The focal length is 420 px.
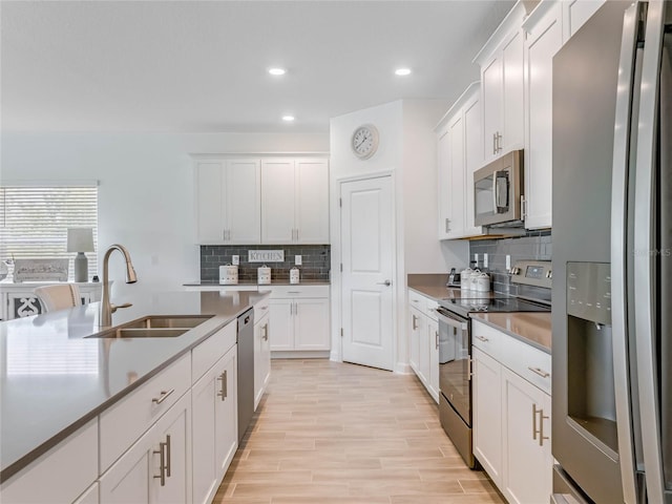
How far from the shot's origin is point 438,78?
3.80m

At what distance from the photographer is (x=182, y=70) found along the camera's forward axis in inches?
141

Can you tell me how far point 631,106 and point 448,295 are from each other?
2506 mm

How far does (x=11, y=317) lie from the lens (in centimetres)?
502

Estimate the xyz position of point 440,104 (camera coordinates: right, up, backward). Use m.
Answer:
(1.07, 1.51, -4.30)

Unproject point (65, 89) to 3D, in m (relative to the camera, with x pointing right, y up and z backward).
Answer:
(-2.58, 1.55, -4.01)

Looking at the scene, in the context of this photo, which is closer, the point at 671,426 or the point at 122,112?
the point at 671,426

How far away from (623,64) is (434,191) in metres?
3.50

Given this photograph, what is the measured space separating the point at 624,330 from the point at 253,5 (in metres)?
2.71

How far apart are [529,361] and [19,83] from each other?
4688mm

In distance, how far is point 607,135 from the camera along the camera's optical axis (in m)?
0.89

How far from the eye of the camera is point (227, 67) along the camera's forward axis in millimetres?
3520

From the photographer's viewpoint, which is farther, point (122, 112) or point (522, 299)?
point (122, 112)

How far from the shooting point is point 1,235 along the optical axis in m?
5.43

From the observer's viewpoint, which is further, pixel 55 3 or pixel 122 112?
pixel 122 112

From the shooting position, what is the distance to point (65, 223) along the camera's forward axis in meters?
5.48

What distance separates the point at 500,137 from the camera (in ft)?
8.34

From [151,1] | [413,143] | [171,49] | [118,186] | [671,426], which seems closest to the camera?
[671,426]

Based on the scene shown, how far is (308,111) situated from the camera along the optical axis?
4660mm

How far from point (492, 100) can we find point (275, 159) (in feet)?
10.1

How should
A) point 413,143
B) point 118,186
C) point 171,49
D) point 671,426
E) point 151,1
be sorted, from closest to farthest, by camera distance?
point 671,426 → point 151,1 → point 171,49 → point 413,143 → point 118,186

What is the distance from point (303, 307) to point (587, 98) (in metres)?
4.18

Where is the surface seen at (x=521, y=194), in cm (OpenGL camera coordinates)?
(100, 31, -226)
